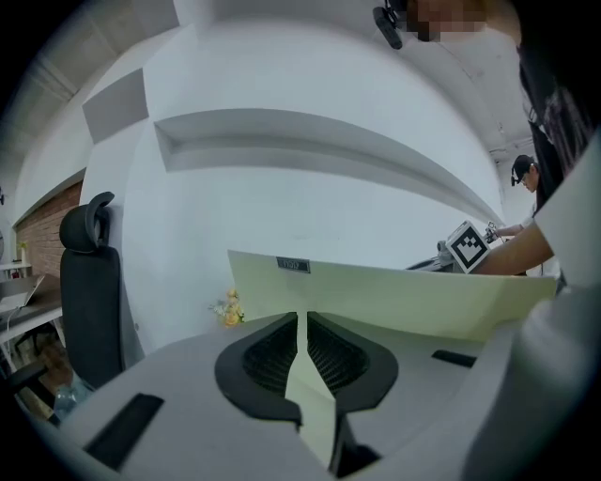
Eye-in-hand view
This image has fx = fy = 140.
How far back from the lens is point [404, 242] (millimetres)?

Its depth is about 683 mm.

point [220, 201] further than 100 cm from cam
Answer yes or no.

No.

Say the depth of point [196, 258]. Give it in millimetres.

Close to 473 mm.

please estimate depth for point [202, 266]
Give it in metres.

About 0.478 m from the camera.

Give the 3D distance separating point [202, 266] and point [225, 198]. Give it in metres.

It comes to 0.277 m.

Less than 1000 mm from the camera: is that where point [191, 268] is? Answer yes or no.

Yes.

